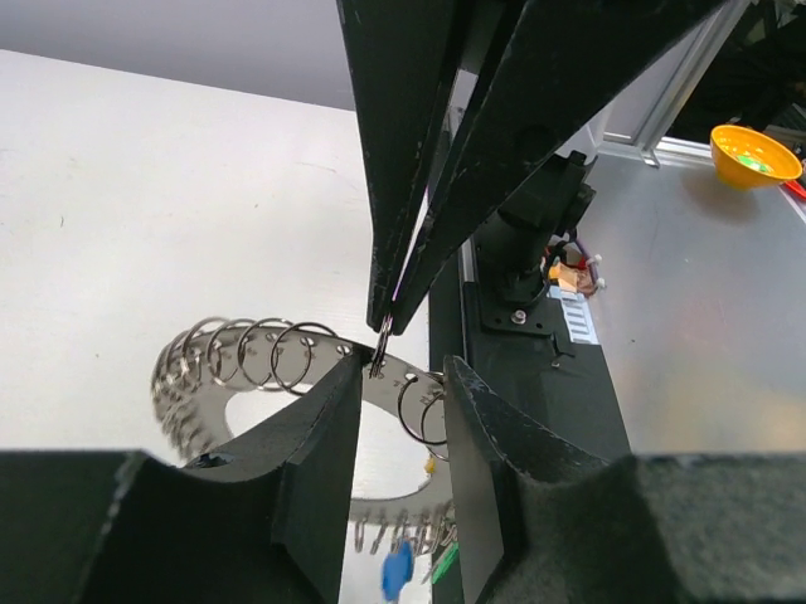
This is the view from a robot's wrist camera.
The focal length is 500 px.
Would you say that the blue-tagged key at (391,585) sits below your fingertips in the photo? yes
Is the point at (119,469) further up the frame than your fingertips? no
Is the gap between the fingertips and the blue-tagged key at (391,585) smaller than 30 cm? yes
